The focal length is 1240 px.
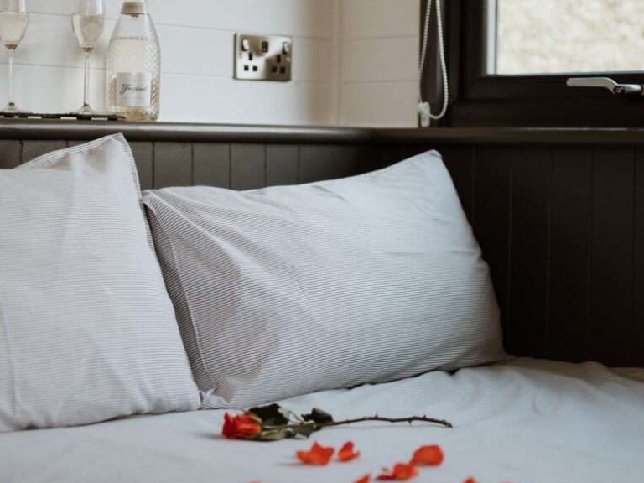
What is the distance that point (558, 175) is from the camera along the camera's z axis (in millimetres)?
2329

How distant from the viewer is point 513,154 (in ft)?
7.84

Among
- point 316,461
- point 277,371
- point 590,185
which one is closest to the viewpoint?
point 316,461

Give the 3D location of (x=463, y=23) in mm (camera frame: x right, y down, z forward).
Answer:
(300, -462, 2643)

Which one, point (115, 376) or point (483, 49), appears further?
point (483, 49)

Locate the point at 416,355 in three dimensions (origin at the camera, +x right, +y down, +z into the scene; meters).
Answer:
(0.16, 0.19, 2.07)

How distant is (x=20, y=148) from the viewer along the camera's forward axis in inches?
80.6

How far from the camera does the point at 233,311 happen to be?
1.91 m

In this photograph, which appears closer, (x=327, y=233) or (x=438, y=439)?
(x=438, y=439)

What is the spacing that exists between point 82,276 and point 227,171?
2.18 ft

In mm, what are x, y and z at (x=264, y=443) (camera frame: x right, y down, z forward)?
(-76, 266, 1628)

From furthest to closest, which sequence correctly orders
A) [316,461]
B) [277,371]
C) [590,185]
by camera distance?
[590,185] → [277,371] → [316,461]

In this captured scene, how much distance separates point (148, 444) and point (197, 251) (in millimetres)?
453

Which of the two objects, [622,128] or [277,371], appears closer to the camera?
[277,371]

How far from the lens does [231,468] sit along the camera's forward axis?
1.48 m

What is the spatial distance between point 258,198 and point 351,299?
234 mm

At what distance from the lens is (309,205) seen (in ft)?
6.83

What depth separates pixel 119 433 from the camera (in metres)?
1.63

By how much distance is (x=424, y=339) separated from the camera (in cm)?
209

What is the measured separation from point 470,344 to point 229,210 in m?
0.49

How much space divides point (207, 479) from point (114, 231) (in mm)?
525

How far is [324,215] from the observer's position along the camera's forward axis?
2069mm

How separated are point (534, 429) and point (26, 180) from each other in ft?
2.65
